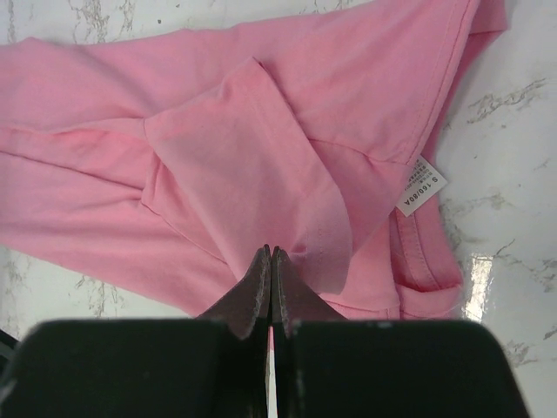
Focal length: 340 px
Tell me whether pixel <272, 170> is closer to the camera than pixel <157, 241>. (yes/no)
Yes.
I'm trying to figure out if pixel <34, 216> or pixel <409, 68> is closer to the camera. Which?
pixel <409, 68>
Which is further into the scene, pixel <317, 87> or pixel <478, 169>?
pixel <317, 87>
Find the real distance, not the image one, between pixel <272, 170> and pixel <317, 87>. Answer in millimeters. Digits only.
62
How far does the camera sit from pixel <457, 221>, in millimeters? Digits only.
196
How far is pixel <478, 169> to pixel <157, 241>, in millimeters? Digits only.
249
